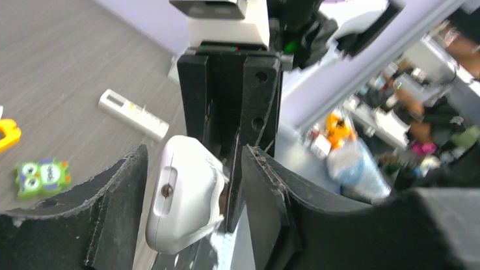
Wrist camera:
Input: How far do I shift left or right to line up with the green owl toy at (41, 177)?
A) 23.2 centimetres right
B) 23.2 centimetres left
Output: B
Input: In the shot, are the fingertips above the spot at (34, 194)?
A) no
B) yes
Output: B
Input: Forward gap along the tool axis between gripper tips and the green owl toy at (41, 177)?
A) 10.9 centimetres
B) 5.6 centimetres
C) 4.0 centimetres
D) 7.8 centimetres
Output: A
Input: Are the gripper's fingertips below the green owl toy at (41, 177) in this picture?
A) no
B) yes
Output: A
